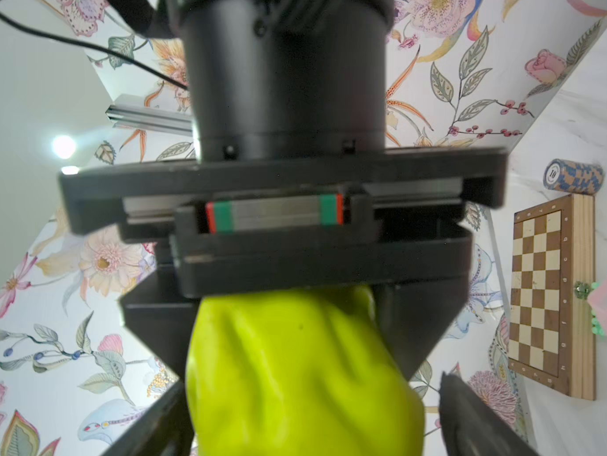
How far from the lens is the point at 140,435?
6.7cm

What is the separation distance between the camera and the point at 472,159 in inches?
2.36

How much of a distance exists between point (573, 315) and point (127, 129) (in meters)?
0.95

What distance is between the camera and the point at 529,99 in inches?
22.05

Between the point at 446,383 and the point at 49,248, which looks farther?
the point at 49,248

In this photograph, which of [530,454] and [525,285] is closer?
[530,454]

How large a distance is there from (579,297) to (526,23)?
413mm

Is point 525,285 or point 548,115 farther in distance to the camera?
point 548,115

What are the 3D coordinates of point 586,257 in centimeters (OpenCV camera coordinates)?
(36.4, 3.6, 36.0)

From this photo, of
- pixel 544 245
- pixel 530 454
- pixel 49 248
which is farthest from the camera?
pixel 49 248

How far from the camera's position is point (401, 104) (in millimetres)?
628

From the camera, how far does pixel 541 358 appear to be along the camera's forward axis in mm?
387

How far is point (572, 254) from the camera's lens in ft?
1.19

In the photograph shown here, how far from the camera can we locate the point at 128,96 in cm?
76.4

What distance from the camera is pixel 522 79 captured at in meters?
0.53

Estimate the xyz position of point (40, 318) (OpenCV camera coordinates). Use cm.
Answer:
(-46.7, 15.0, 55.7)

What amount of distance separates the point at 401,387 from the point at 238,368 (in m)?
0.04

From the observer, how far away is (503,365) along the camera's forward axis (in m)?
0.52

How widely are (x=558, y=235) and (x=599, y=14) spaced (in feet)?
1.13

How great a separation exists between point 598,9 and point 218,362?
2.267 feet

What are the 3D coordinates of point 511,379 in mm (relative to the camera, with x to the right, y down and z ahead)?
(367, 249, 502)

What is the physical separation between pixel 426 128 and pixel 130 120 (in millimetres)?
721

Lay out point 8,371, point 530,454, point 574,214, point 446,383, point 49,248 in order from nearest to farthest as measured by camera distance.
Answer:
point 530,454
point 446,383
point 574,214
point 8,371
point 49,248
